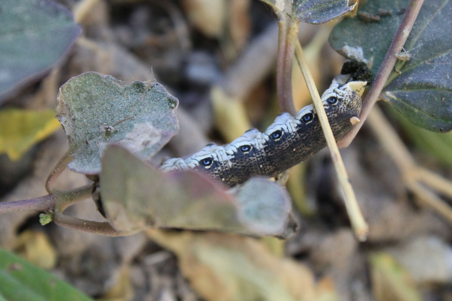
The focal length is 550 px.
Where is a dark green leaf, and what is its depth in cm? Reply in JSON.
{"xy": [186, 199], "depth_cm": 10.4}
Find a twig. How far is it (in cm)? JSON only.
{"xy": [334, 151], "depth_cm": 12.0}
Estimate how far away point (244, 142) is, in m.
0.15
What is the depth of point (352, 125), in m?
0.14
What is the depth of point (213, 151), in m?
0.15
